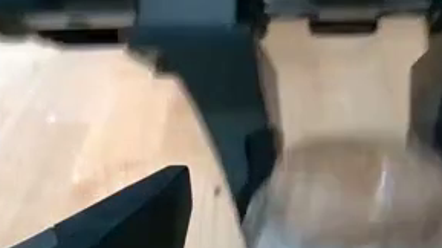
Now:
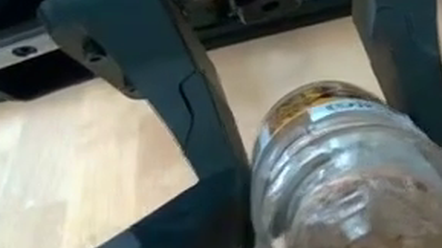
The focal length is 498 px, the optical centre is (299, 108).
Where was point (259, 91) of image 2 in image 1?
[315, 57]
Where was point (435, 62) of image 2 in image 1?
moved
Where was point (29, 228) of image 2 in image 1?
[45, 143]
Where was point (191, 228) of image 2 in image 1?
on the gripper
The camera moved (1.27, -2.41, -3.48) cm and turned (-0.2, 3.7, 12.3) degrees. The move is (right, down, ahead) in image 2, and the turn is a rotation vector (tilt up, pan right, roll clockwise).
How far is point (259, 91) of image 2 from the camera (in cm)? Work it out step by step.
In image 1: (315, 57)
Lens distortion: small
With the camera's turn undone = (315, 57) rotated by (0.2, -3.7, -12.3) degrees = (272, 56)
Shift in y = 56 - 91 = -35 px
Pixels from centre = 56 - 108 = -52 px
Depth = (focal length × move down - pixels from centre × move ahead) / shift = (498 × (-2.41) - (-52) × (-3.48)) / (-35) = (-1200.18 - 180.96) / (-35) = -1381.14 / (-35) = 39.5 cm
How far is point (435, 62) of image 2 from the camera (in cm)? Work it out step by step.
In image 1: it moved, so can't triangulate
Depth by eye ≈ 11.6 cm
